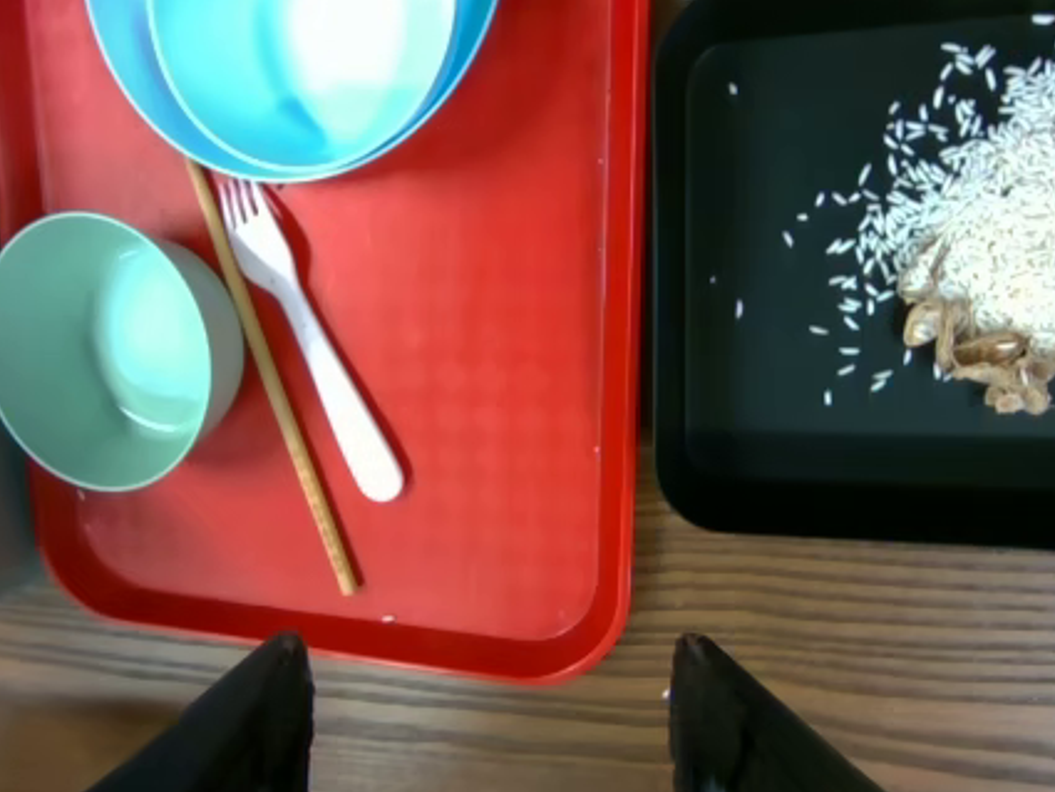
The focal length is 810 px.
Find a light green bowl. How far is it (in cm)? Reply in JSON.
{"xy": [107, 316], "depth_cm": 38.1}
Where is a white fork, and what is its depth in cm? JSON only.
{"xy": [261, 249], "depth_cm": 35.0}
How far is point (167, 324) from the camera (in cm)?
37.6
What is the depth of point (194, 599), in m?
0.406
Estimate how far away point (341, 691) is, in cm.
39.4
